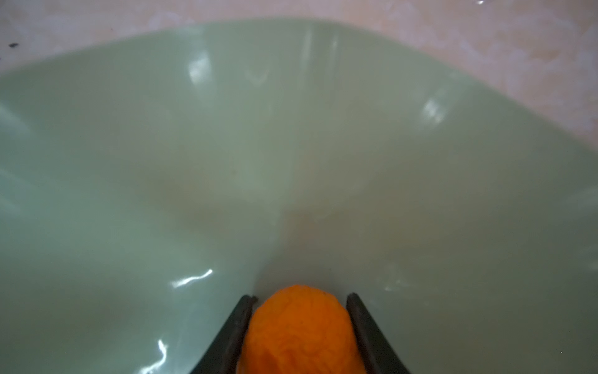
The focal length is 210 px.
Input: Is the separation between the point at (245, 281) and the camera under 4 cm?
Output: No
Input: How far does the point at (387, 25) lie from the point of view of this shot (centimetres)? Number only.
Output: 12.7
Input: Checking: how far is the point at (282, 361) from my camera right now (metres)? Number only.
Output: 0.067
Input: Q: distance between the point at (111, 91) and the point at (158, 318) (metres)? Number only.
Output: 0.113
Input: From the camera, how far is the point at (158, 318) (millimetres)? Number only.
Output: 98
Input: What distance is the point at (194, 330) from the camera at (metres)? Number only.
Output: 0.097
